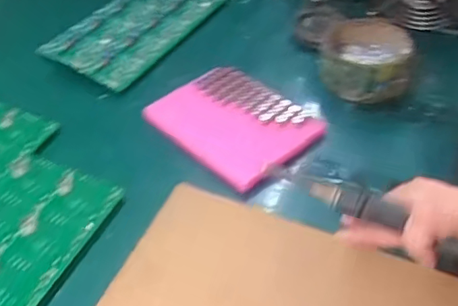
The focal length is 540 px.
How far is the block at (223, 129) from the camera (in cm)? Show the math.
Opposite edges: (142, 113), (325, 129)
Physical size ~ 17.6 cm
Apparent size = sqrt((325 - 142)**2 + (129 - 113)**2) = 184 px
Distance = focal length * physical size / apparent size = 540 * 17.6 / 184 = 51.7 cm
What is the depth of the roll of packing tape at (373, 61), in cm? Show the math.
Opposite edges: (318, 59), (415, 59)
Physical size ~ 10.0 cm
Apparent size = 415 - 318 = 97 px
Distance = focal length * physical size / apparent size = 540 * 10.0 / 97 = 55.7 cm
